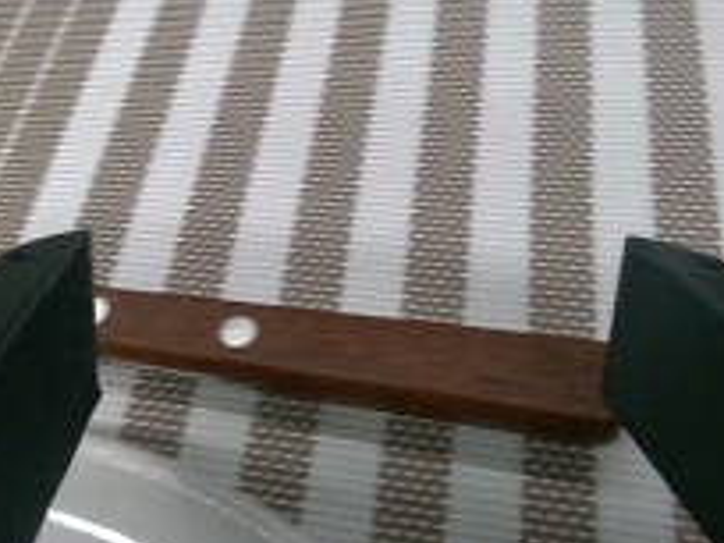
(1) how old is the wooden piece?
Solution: Can't tell from the photo.
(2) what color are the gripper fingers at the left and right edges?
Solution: The gripper fingers are black.
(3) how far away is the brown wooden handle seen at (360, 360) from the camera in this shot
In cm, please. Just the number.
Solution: 13.0
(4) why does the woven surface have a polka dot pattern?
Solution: It doesn't, it's striped.
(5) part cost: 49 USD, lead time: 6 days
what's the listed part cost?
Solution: 49 USD
